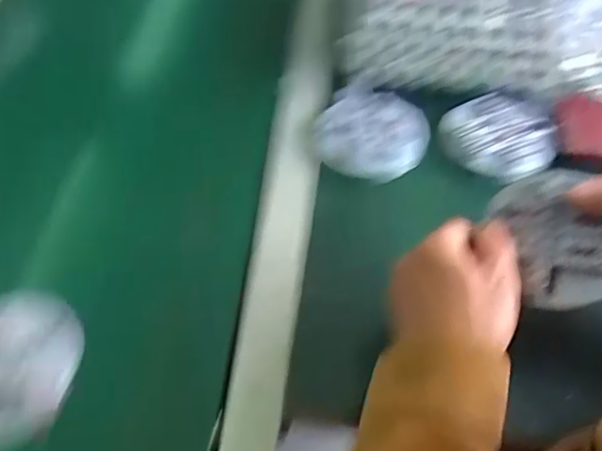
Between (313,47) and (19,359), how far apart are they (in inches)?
18.81

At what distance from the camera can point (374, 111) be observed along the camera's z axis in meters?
0.56

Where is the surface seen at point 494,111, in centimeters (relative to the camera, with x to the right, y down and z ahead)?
(20.4, -12.0, 57.1)

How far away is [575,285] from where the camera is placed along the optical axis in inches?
15.05

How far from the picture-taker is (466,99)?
1.951 feet

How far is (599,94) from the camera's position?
624 millimetres

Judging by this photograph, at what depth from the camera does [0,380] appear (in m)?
0.40

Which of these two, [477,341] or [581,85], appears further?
[581,85]

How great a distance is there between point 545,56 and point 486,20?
7.5 centimetres

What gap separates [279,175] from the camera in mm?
528

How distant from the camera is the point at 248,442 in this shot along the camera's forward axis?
1.419ft

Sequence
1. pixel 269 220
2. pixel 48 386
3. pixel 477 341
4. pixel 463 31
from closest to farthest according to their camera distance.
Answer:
pixel 477 341
pixel 48 386
pixel 269 220
pixel 463 31

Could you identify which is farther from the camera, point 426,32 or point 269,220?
point 426,32

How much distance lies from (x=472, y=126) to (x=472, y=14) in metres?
0.12

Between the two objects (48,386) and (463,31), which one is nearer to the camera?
(48,386)

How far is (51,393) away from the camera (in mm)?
400

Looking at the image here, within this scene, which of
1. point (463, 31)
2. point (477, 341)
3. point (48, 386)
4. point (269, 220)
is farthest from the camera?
point (463, 31)

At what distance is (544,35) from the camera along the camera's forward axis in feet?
1.89

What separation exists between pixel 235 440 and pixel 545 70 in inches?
19.34

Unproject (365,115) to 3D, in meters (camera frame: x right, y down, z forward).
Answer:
(0.067, -0.114, 0.562)

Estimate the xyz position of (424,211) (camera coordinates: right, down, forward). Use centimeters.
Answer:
(12.2, -1.4, 53.5)

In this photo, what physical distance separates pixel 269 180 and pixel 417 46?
21.9 cm
